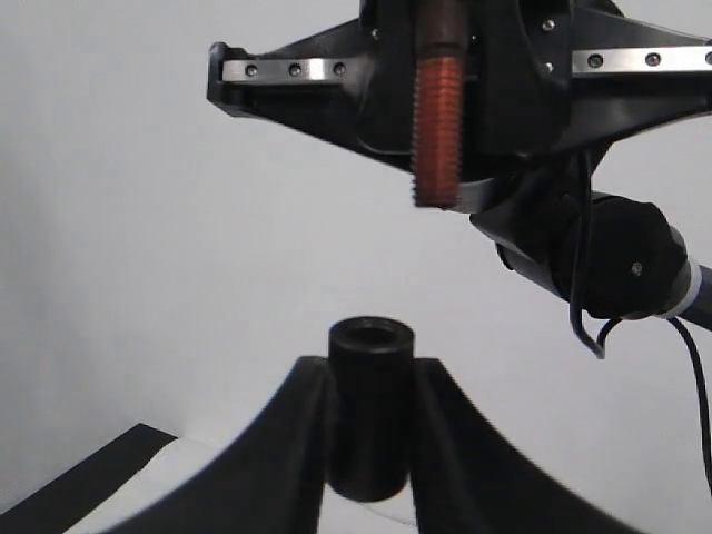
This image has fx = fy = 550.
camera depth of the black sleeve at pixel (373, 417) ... 0.10 m.
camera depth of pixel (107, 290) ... 0.82 m.
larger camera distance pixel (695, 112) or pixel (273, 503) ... Pixel (695, 112).
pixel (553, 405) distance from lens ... 0.69 m.
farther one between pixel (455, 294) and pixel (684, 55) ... Pixel (455, 294).
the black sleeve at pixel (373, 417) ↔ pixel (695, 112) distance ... 0.13 m.
